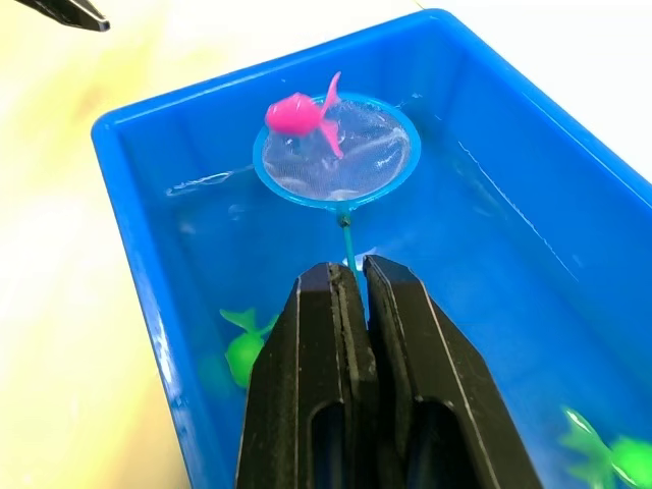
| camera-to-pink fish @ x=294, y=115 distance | 0.172 metres. |
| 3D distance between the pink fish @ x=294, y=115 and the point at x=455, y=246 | 0.101 metres. |
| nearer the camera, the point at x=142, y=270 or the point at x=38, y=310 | The point at x=142, y=270. |
